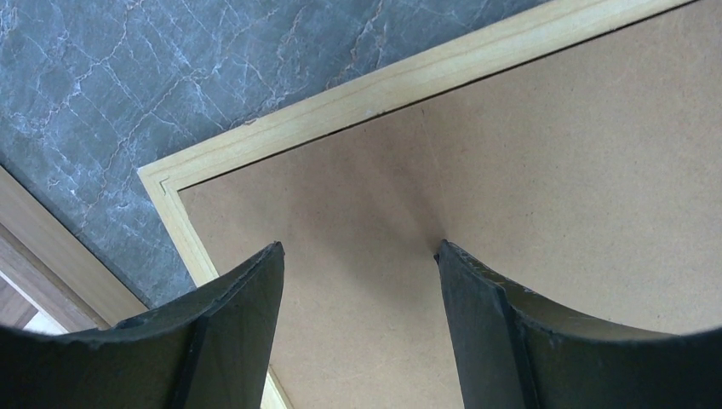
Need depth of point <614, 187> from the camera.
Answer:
13.2 centimeters.
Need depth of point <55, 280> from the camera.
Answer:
18.4 centimeters.
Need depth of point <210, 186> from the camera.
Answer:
16.2 centimeters.
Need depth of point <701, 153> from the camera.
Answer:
12.4 centimeters.
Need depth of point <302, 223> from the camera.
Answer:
16.1 centimeters.
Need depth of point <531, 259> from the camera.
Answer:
14.9 centimeters.
